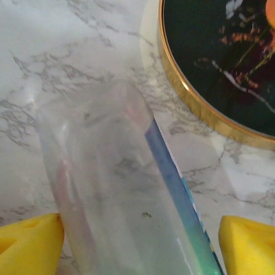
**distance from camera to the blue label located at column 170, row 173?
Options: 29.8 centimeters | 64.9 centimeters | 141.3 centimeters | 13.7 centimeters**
13.7 centimeters

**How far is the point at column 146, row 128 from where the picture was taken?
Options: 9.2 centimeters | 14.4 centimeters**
14.4 centimeters

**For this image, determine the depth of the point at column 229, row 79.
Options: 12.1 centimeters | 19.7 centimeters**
12.1 centimeters

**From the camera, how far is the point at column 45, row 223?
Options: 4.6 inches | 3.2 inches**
3.2 inches

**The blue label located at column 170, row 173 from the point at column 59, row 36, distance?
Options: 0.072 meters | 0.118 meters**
0.118 meters

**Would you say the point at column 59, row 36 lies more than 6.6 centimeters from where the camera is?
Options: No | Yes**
Yes

